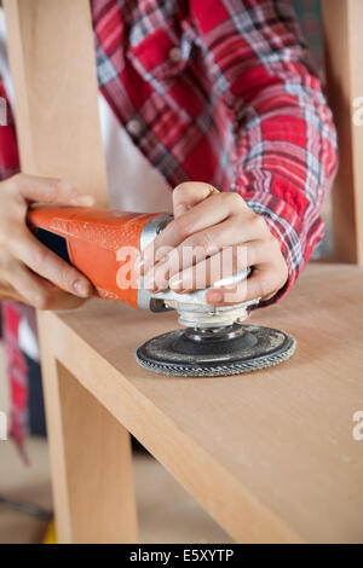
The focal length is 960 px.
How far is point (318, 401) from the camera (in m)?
0.66
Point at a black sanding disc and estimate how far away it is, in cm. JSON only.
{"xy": [215, 352], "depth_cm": 74.8}
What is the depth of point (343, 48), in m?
1.09
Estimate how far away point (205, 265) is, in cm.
71.7
